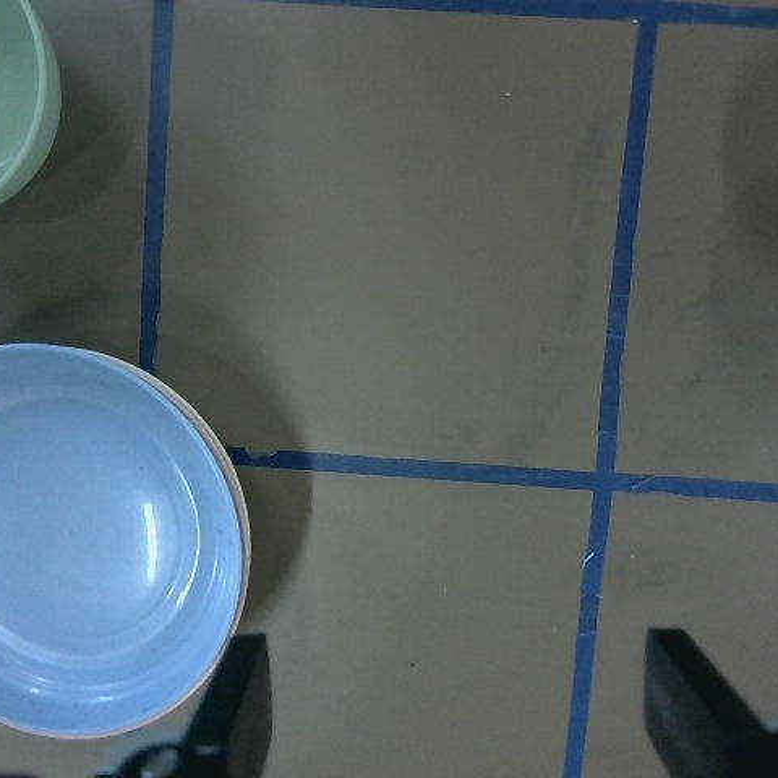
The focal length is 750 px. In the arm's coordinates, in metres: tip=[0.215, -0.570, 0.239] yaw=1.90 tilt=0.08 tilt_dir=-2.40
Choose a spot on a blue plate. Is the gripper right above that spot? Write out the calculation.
Blue plate: at (62, 522)
Where the gripper would land: (437, 480)
Gap right in the image ≈ -0.200 m
Gap up in the image ≈ -0.018 m
Image right, in the arm's axes = (cos(yaw), sin(yaw)) = (cos(1.90), sin(1.90)) = (-0.323, 0.946)
Image up, in the arm's axes = (-sin(yaw), cos(yaw)) = (-0.946, -0.323)
Move = gap right * image right + gap up * image up = -0.200 * (-0.323, 0.946) + (-0.018) * (-0.946, -0.323) = (0.082, -0.183) m
Target = tip + move = (0.215, -0.570) + (0.082, -0.183) = (0.297, -0.753) m
Distance to move = sqrt(0.082^2 + (-0.183)^2) = 0.201 m
Lined up (within 0.02 m)? 0.201 >= 0.02, so no
